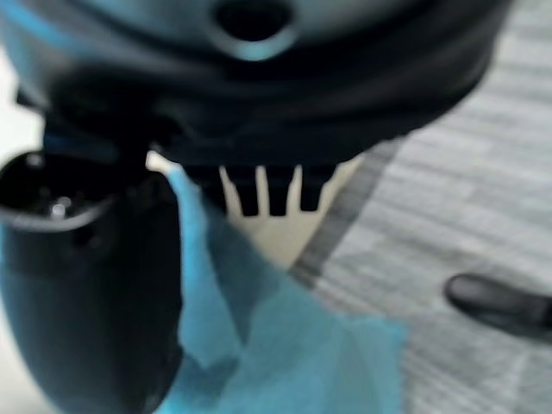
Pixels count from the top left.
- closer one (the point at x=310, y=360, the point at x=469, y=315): The point at x=310, y=360.
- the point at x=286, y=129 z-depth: 61 millimeters.
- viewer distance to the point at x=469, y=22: 43 millimeters.
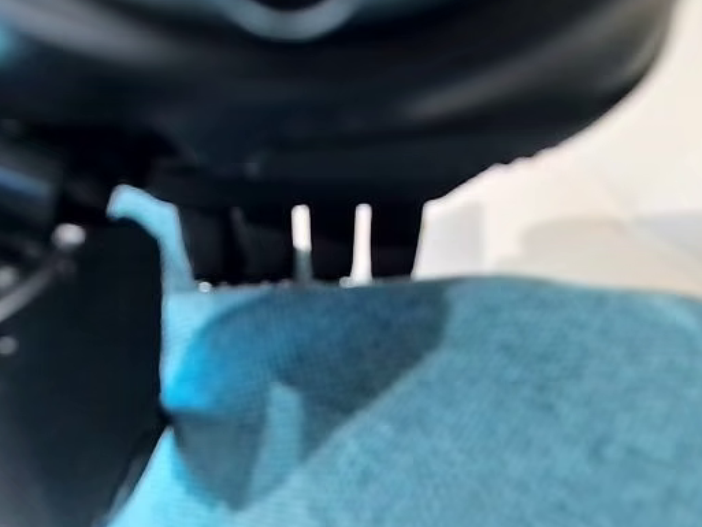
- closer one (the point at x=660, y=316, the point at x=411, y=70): The point at x=411, y=70.
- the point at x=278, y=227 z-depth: 106 millimeters.
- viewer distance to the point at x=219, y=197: 76 millimeters.
